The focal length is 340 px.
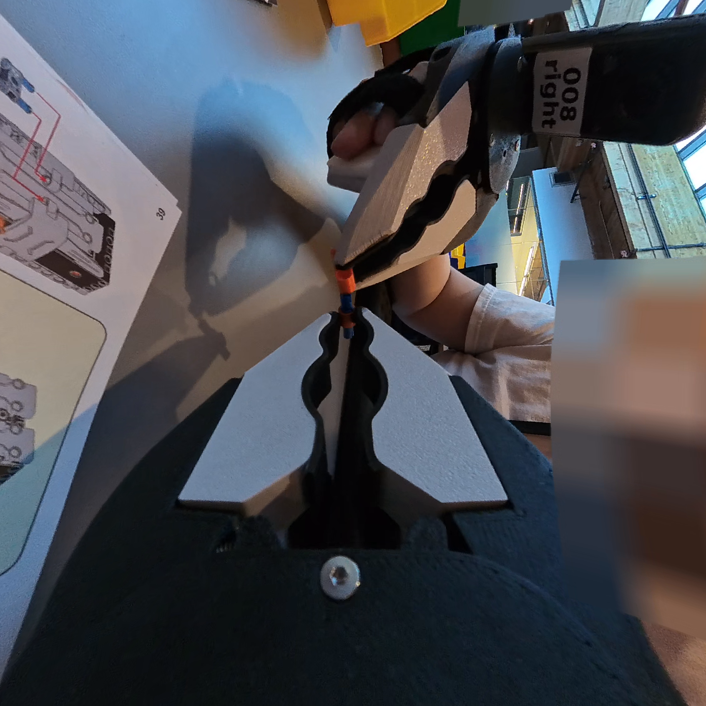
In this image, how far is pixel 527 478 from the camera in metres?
0.069

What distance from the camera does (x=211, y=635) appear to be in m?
0.046

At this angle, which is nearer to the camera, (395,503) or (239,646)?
(239,646)

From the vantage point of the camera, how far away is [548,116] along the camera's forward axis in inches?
7.37

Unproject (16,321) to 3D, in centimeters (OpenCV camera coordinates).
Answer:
(-8.4, -0.8, 8.3)

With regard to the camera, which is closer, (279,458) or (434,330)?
(279,458)

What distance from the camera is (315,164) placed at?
26.3 cm

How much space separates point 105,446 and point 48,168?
0.081 metres

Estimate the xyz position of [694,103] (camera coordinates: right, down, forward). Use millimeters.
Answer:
(143, -105, 139)

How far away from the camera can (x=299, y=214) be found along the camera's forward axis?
23.5 cm

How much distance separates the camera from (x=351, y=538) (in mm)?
275

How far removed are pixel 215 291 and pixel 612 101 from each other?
0.689 ft

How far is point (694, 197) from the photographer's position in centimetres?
491.8

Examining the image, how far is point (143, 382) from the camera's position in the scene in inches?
4.64

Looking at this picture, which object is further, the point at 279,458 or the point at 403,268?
the point at 403,268

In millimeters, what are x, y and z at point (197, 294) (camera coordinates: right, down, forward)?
(-67, -26, 143)

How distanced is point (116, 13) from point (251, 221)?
0.285 ft

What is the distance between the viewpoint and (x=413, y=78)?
0.144m

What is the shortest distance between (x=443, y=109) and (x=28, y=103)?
0.139 meters

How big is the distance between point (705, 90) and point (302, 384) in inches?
7.87

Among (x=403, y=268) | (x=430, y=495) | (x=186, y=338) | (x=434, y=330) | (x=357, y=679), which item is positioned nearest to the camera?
(x=357, y=679)

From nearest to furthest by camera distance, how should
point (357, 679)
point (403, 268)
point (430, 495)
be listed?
point (357, 679)
point (430, 495)
point (403, 268)

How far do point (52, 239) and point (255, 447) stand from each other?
0.082 m
